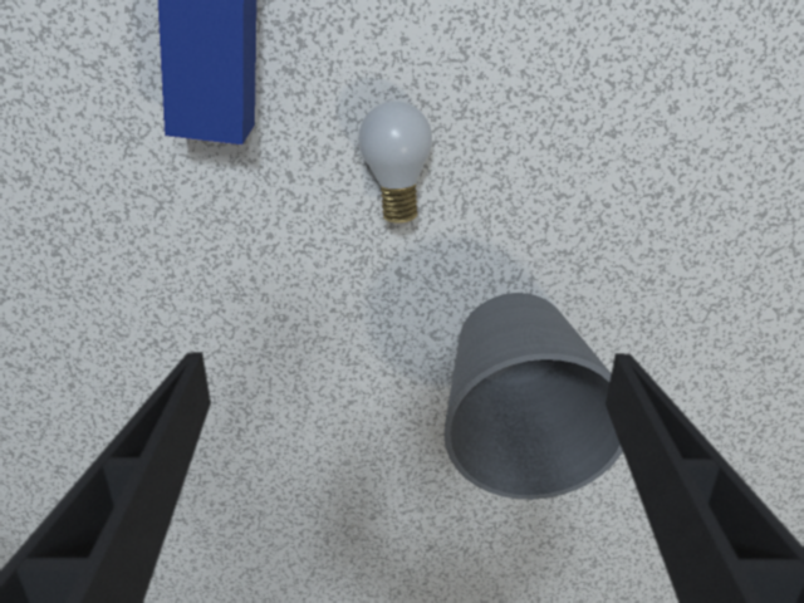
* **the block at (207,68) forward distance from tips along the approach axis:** 19.3 cm
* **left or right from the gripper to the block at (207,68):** left
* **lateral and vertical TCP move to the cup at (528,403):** right 6.8 cm / down 16.6 cm
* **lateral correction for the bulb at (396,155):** left 0.3 cm
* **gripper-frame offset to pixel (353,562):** left 3.3 cm / down 31.6 cm / forward 22.1 cm
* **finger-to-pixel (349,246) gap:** 23.8 cm
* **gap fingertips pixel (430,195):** 22.9 cm
